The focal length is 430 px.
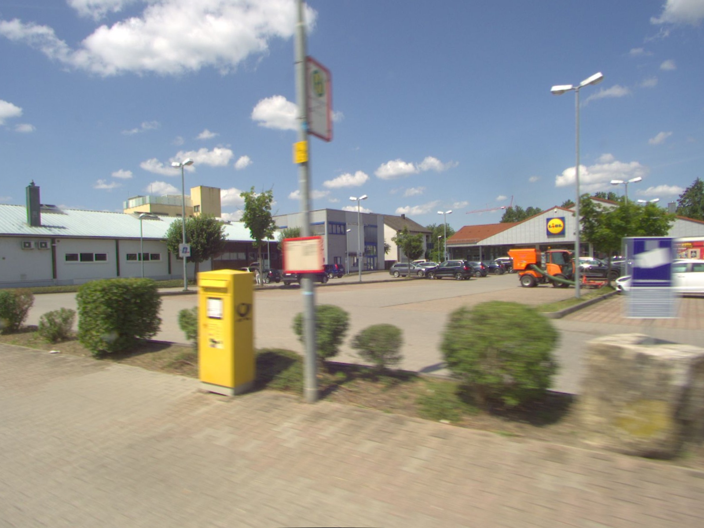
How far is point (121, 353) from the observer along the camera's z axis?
6.63m

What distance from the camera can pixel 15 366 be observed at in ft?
21.3

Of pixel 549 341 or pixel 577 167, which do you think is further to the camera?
pixel 577 167

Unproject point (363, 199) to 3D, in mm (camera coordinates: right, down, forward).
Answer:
(832, -4699, 32869)

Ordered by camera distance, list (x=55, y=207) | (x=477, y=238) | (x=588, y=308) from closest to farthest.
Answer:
(x=588, y=308) < (x=55, y=207) < (x=477, y=238)

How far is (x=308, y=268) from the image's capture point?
4325mm

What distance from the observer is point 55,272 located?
3300 cm

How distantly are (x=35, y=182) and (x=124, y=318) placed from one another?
36.2 m

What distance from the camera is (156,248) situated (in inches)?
1580

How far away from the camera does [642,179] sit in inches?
1061

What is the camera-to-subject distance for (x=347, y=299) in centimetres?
1846

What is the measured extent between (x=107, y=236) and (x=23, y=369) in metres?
33.9

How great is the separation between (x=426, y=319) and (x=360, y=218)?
188ft

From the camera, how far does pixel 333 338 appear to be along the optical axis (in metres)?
4.98

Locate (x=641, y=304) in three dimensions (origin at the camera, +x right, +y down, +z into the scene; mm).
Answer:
(2200, 300, 3421)

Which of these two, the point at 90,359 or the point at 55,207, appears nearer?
the point at 90,359

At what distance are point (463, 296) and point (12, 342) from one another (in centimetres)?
1688

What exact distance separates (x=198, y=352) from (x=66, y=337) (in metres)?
4.26

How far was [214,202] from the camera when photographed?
72.9m

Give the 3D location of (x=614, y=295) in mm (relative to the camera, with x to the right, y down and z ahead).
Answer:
(11288, 1296, 19285)

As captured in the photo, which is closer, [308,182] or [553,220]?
[308,182]

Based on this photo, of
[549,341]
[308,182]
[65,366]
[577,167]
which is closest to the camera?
[549,341]

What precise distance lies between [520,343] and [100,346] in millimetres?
6054
